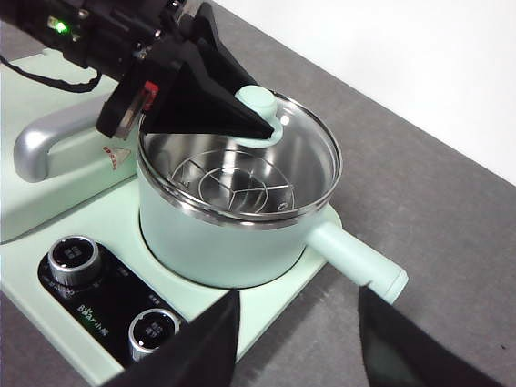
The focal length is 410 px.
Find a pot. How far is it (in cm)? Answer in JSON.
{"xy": [246, 227], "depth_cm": 27.4}
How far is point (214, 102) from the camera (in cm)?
26.8
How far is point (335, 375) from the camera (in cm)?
36.8
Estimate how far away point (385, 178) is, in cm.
57.0
